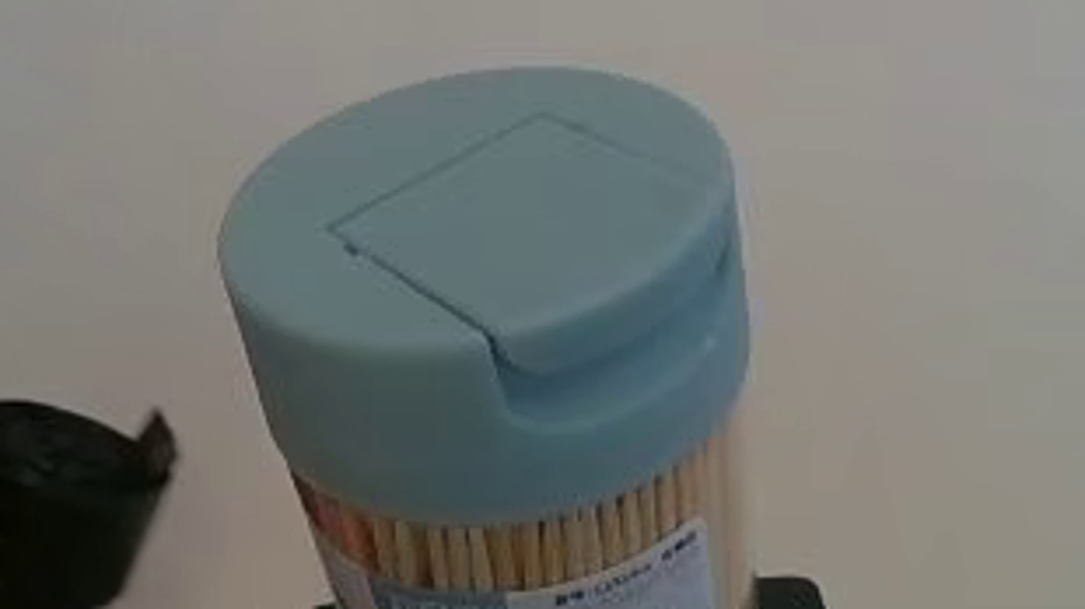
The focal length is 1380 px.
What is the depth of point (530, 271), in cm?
10.6
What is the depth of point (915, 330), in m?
0.371
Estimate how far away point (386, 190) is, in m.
0.118
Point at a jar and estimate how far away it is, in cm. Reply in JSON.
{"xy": [481, 267], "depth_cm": 10.7}
